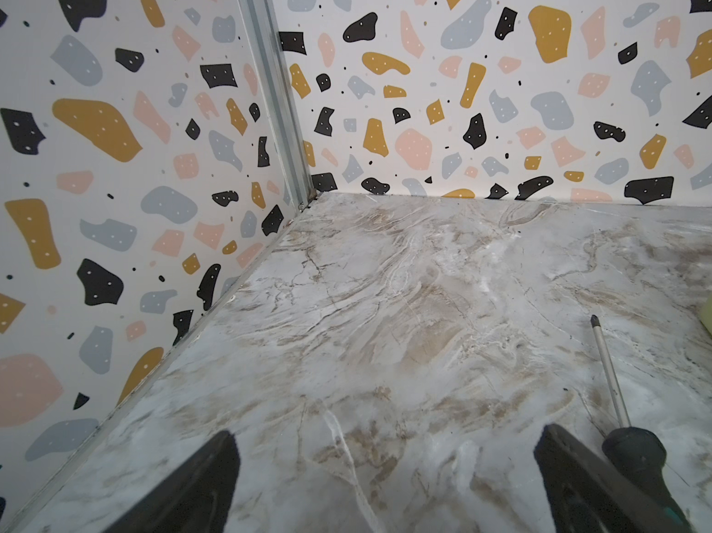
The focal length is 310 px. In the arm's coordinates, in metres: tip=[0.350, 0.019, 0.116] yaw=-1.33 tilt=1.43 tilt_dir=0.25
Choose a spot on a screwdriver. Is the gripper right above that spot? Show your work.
Screwdriver: at (632, 448)
Where the gripper would land: below the image
Offset right in the image ≈ 0.125 m
Offset up in the image ≈ 0.033 m
Image right, in the arm's axes = (cos(yaw), sin(yaw)) = (cos(-1.33), sin(-1.33)) = (0.238, -0.971)
Image up, in the arm's axes = (-sin(yaw), cos(yaw)) = (0.971, 0.238)
Move = offset right × image right + offset up × image up = 0.125 × (0.238, -0.971) + 0.033 × (0.971, 0.238) = (0.062, -0.114) m
Goal = tip + move = (0.350, 0.019) + (0.062, -0.114) = (0.412, -0.095) m
Length of the move = √(0.062² + (-0.114)²) = 0.130 m
Lined up (within 0.02 m)? 0.130 ≥ 0.02, so no
